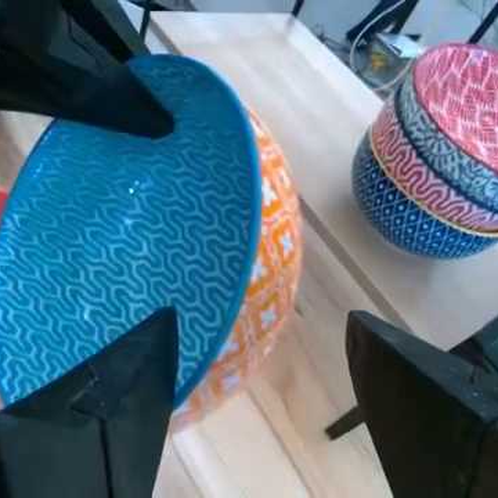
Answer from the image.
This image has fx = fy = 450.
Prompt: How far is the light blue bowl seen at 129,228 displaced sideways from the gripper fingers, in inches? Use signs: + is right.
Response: -1.9

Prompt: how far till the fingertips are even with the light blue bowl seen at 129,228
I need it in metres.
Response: 0.067

